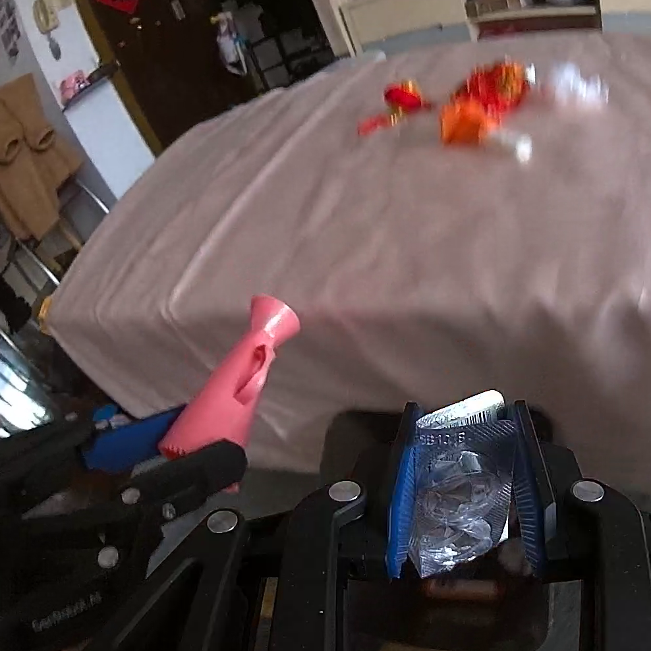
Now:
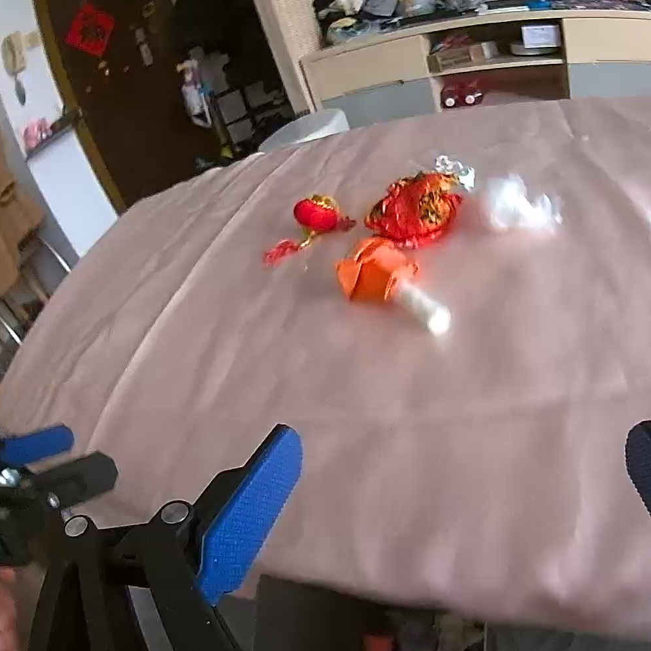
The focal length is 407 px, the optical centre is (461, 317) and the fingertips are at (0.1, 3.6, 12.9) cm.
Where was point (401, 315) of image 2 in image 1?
[491, 150]
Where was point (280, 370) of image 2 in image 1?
[388, 190]
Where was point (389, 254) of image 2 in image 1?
[478, 110]
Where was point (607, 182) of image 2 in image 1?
[643, 82]
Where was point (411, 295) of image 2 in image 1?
[498, 137]
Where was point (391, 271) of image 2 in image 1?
[481, 122]
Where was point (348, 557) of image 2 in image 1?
[468, 288]
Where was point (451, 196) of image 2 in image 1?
[522, 81]
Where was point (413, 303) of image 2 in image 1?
[500, 141]
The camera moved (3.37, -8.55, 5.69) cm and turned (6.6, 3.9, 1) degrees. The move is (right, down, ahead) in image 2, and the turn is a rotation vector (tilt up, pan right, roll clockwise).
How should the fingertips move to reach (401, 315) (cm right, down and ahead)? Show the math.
Same point in image 1: (491, 150)
Lens distortion: too large to triangulate
Depth by eye ≈ 22.6 cm
Right of the camera = (x - centre x) × depth / focal length = (401 - 461) × 22.6 / 407 = -3.3 cm
Down from the camera = (y - centre y) × depth / focal length = (315 - 317) × 22.6 / 407 = -0.1 cm
From the fingertips = (right, down, depth) - fingertips = (-3.3, -0.1, 22.6) - (0.1, 3.6, 12.9) = (-3.4, -3.7, 9.7) cm
Is that point where the fingertips would close? no
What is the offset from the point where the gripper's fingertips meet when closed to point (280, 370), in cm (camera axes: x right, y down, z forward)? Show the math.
Same point in image 1: (388, 190)
Lens distortion: too large to triangulate
Depth by eye ≈ 21.3 cm
Right of the camera ≈ -10.2 cm
Down from the camera ≈ 3.0 cm
From the fingertips = (right, down, depth) - fingertips = (-10.2, 3.0, 21.3) - (0.1, 3.6, 12.9) = (-10.3, -0.6, 8.4) cm
Is that point where the fingertips would close? no
